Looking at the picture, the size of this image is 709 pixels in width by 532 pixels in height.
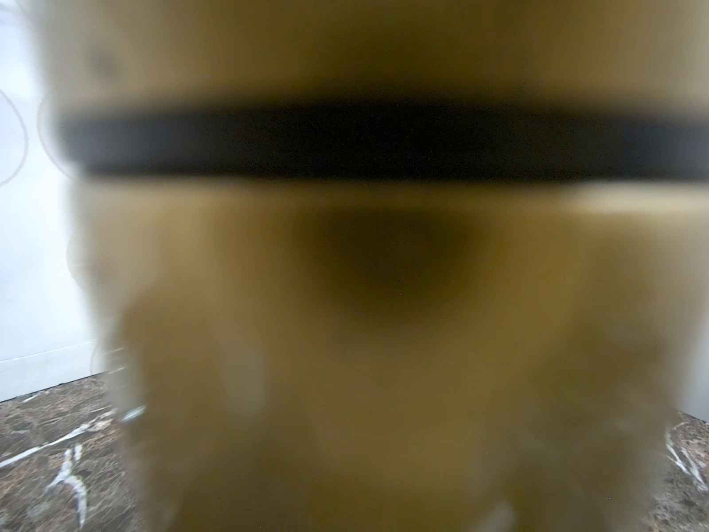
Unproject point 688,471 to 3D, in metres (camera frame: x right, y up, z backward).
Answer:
(0.256, -0.148, -0.206)

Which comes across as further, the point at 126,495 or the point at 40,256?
the point at 40,256

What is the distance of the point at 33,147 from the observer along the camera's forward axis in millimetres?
288

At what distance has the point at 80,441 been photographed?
24.1cm

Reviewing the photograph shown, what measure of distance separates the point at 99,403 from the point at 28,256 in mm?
145

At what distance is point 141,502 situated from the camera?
7.91 inches

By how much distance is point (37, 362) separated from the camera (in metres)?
0.32

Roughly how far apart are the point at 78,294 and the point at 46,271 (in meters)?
0.03

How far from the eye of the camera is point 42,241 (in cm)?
30.3

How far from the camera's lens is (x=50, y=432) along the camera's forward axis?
24.8cm

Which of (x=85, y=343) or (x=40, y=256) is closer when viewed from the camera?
(x=40, y=256)

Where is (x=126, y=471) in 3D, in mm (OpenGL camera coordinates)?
(-155, -132, -218)

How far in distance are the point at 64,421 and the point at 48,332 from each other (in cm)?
10.6

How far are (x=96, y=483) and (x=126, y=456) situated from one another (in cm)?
1.9

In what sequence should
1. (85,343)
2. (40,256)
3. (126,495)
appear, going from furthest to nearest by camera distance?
1. (85,343)
2. (40,256)
3. (126,495)

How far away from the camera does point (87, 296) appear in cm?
33.0

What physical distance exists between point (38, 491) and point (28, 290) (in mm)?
182

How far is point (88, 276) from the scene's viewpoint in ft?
1.07

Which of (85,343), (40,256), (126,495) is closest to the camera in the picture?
(126,495)

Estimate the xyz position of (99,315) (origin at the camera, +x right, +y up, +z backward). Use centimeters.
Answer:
(-26.6, -4.8, -33.7)

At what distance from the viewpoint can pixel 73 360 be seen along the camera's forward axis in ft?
1.09

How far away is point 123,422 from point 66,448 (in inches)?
1.28
